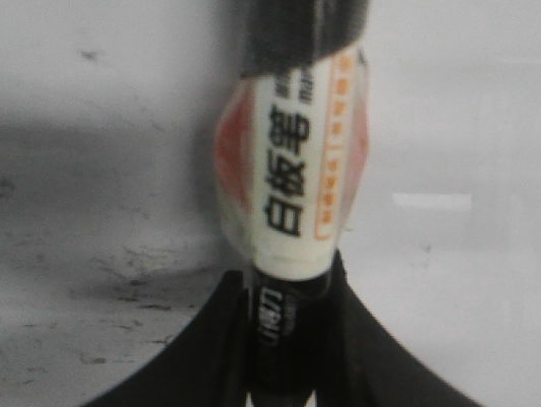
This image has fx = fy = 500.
Next: the surface at x=313, y=166 or the surface at x=399, y=191, which is closer to the camera?
The surface at x=313, y=166.
How far does the surface at x=397, y=276 lie from the point of view of this shot?
Approximately 0.13 m.
Find the distance between the surface at x=1, y=4 and the surface at x=397, y=276.
Approximately 0.11 m.
Which one's further back, the surface at x=367, y=197 or the surface at x=1, y=4?
The surface at x=367, y=197.
Along the viewing direction, how far away is the surface at x=491, y=151?
Approximately 0.11 m.
